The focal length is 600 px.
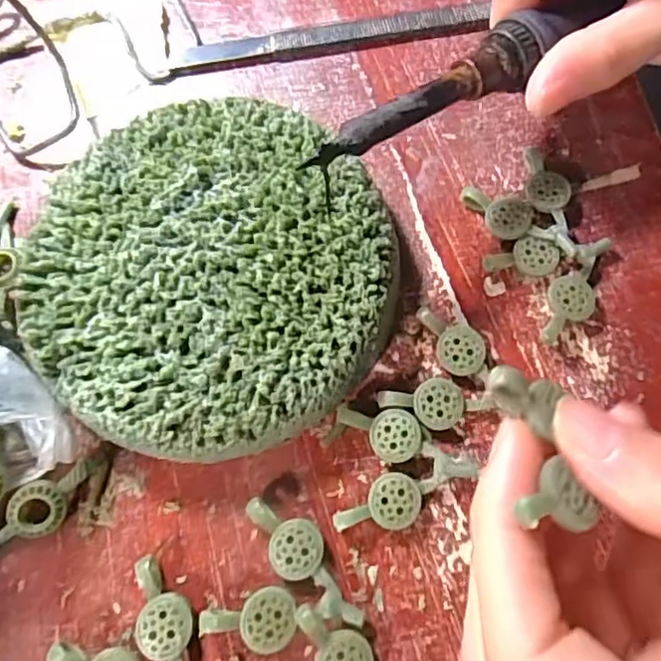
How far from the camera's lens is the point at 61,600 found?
17.4 centimetres

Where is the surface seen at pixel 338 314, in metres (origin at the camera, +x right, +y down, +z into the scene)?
(0.003, -0.006, 0.164)

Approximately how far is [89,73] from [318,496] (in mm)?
163

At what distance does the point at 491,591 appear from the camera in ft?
0.379

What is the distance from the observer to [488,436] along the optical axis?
0.572ft

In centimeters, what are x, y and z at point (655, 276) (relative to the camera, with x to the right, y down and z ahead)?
(10.3, -1.8, 18.1)

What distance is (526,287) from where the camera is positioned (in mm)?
183

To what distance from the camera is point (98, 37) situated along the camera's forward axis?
21.1 cm

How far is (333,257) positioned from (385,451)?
0.180 feet

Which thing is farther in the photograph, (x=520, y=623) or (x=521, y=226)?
(x=521, y=226)

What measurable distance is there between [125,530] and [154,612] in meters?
0.023

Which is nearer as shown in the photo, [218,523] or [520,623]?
[520,623]

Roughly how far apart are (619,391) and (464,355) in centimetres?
4.7

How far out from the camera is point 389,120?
14.8 cm

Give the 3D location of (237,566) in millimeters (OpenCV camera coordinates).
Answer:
(-23, 60, 174)

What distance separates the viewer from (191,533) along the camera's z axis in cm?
17.6

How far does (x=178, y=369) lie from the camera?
0.163 metres

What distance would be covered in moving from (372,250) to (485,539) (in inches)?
3.15

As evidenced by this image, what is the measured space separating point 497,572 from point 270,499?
7.6cm

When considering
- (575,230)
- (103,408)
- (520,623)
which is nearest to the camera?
(520,623)

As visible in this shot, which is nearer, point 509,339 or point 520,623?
point 520,623

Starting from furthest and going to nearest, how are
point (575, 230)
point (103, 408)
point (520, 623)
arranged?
point (575, 230) > point (103, 408) > point (520, 623)

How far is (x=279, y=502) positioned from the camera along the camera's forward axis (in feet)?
0.575
